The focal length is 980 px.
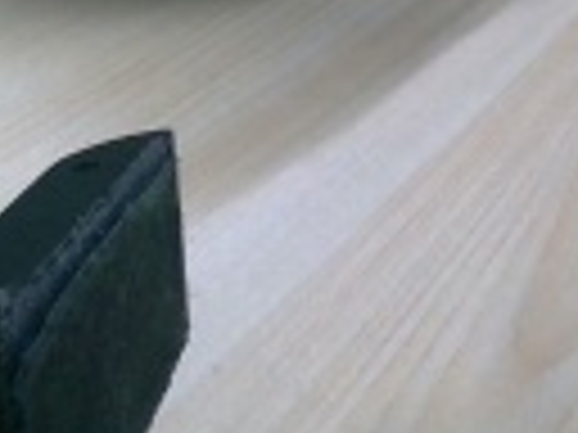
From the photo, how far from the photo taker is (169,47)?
0.192m

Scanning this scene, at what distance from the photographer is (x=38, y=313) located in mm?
72

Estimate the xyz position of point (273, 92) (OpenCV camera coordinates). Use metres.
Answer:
(-0.003, -0.024, 0.190)

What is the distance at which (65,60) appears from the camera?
0.186 meters

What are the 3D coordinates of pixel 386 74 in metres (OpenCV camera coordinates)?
(0.020, -0.029, 0.198)

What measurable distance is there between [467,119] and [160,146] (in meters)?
0.111

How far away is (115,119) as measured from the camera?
180 millimetres

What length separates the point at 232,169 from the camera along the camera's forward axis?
0.584 ft

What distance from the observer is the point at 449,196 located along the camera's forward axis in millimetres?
182

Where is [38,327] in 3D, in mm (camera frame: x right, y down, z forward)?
(-17, 7, 72)

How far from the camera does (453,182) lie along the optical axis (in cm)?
18.4

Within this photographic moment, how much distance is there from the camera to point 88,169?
0.093 m

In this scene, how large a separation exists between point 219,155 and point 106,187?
0.092m

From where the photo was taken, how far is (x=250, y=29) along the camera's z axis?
19.9 centimetres
